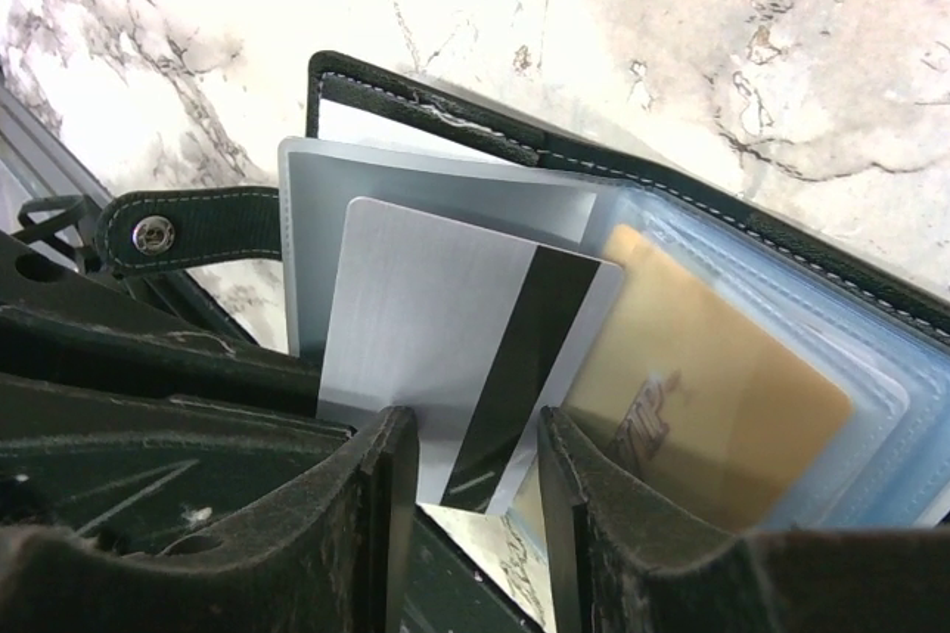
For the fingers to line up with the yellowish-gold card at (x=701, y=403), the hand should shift 4.3 cm to the right.
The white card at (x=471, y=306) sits 3.1 cm from the gripper's fingertips.
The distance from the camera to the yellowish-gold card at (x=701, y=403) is 12.1 cm.
